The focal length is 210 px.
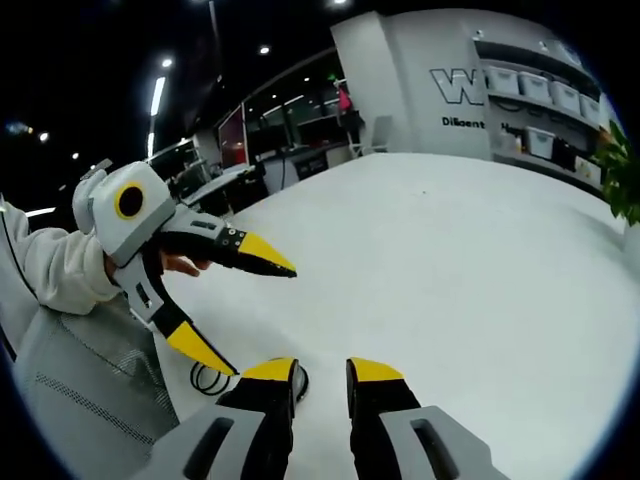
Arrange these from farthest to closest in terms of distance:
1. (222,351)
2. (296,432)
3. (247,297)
(247,297) → (222,351) → (296,432)

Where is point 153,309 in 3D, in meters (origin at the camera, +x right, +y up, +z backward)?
(-0.117, -0.037, -0.109)

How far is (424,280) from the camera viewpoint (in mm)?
227

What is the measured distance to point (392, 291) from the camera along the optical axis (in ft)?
0.745

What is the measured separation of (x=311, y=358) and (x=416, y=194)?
1.401 feet

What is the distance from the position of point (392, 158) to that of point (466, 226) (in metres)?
0.700

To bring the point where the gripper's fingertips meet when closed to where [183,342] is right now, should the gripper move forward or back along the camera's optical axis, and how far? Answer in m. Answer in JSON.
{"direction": "back", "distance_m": 0.021}

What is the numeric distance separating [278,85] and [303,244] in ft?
13.548

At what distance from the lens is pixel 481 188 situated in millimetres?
420

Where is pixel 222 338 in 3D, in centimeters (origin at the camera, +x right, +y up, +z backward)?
(-11.9, -9.8, -21.7)

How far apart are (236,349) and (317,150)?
236.1cm

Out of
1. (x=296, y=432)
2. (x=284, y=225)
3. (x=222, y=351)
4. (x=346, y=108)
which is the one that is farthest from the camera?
(x=346, y=108)

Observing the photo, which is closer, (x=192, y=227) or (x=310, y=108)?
(x=192, y=227)

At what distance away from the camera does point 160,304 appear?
0.112 m

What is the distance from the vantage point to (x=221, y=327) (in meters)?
0.233

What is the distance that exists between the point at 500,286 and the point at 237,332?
31.5 centimetres

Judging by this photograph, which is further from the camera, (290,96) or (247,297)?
(290,96)

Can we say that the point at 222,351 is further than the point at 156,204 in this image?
Yes

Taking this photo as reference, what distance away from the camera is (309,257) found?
12.61 inches

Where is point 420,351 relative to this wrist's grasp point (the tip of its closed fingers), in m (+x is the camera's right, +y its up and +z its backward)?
(0.081, -0.022, -0.033)

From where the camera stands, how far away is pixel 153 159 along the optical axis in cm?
316.6

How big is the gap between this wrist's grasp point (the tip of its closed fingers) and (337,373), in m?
0.054

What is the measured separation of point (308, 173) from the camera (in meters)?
2.227

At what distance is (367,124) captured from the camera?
2.137 metres

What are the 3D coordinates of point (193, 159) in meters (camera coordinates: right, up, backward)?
(-2.660, 1.977, -3.438)

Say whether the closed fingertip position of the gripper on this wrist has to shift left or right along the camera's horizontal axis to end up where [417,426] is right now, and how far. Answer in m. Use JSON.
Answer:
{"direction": "right", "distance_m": 0.026}

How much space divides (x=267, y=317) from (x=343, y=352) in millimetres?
102
